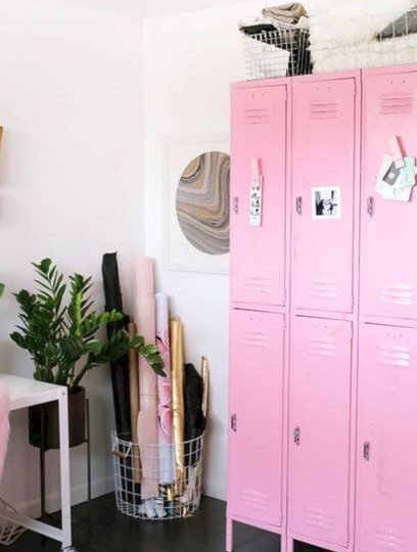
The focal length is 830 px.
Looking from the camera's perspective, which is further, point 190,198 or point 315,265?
point 190,198

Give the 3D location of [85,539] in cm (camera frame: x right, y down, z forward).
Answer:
(-56, 119, 377)

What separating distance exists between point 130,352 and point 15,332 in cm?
64

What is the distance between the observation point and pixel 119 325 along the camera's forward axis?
4.18m

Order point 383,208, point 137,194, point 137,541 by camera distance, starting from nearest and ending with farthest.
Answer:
point 383,208, point 137,541, point 137,194

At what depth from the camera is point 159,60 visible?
4369 millimetres

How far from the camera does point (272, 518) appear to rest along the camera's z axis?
348 centimetres

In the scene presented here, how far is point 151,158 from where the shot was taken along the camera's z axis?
14.6 ft

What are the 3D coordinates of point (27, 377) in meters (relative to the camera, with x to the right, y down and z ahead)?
(-0.86, 0.48, 3.93)

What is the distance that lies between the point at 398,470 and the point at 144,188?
2.11 m

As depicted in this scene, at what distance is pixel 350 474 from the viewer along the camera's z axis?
3241 mm

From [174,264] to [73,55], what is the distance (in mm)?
1180

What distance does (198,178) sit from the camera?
4211 mm

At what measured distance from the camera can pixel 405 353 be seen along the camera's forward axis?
307 centimetres

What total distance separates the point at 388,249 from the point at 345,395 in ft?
1.94

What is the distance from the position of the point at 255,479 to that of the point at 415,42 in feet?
6.12

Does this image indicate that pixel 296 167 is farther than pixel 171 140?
No

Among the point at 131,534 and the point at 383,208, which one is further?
the point at 131,534

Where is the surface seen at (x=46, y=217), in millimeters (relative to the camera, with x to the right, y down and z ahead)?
(-783, -284, 3980)

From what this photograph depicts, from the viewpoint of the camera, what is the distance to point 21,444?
12.8 ft

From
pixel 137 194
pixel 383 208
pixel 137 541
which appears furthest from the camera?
pixel 137 194

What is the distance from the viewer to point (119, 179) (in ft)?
14.3

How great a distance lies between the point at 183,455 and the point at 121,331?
717 millimetres
